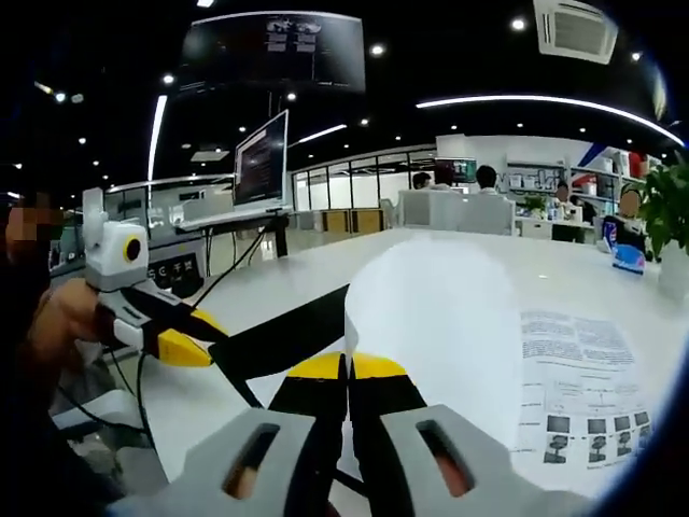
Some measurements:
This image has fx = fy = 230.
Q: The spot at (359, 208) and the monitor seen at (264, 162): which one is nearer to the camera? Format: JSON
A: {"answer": "monitor seen at (264, 162)"}
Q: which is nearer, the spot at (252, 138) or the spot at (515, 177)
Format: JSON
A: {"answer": "spot at (252, 138)"}
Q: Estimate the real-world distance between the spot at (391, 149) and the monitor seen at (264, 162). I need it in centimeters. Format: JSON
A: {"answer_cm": 528}
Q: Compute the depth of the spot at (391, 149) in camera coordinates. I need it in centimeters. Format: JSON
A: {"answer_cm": 507}
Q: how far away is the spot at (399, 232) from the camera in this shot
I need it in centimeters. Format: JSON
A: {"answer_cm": 106}
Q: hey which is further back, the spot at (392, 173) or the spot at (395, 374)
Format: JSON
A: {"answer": "spot at (392, 173)"}
